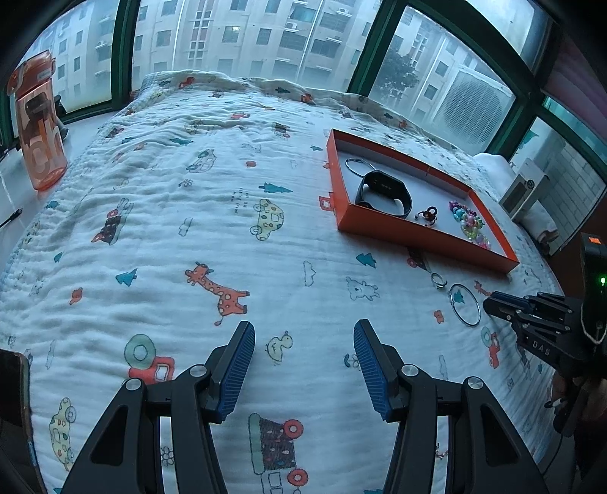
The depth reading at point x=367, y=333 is 10.3 cm.
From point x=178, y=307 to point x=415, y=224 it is 20.2 cm.
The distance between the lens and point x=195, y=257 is 15.4 cm.
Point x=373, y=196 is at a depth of 26.1 cm.
